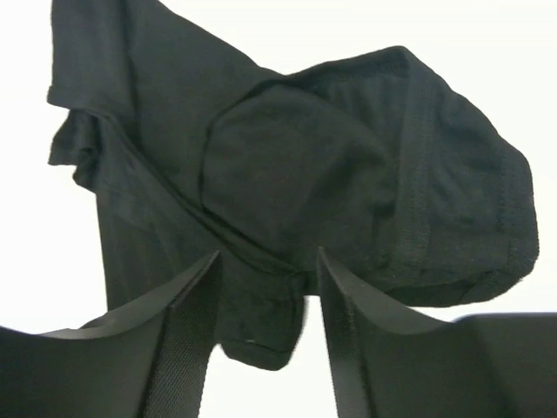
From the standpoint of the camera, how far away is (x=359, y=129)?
0.607 ft

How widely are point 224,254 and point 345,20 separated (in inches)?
6.19

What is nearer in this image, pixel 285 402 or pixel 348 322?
pixel 348 322

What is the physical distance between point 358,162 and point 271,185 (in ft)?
0.18

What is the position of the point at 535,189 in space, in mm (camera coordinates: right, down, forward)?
(113, -10, 149)

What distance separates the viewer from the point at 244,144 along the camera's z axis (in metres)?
0.22

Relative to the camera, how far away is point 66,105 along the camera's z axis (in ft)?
0.95

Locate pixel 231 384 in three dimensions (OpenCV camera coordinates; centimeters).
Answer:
(-3.4, 12.1, 23.9)

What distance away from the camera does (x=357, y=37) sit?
18.6 cm

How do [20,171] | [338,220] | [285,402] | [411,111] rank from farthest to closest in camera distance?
[20,171] → [285,402] → [338,220] → [411,111]

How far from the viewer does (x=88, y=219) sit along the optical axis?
31.6 cm

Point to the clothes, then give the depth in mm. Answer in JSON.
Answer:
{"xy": [261, 331], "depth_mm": 216}

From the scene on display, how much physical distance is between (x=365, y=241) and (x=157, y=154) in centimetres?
16.8

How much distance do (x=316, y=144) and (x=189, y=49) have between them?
4.94 inches

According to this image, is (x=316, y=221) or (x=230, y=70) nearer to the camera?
(x=316, y=221)

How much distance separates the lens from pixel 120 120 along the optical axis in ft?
0.88

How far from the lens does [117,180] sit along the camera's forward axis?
0.28 metres

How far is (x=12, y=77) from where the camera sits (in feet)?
1.24
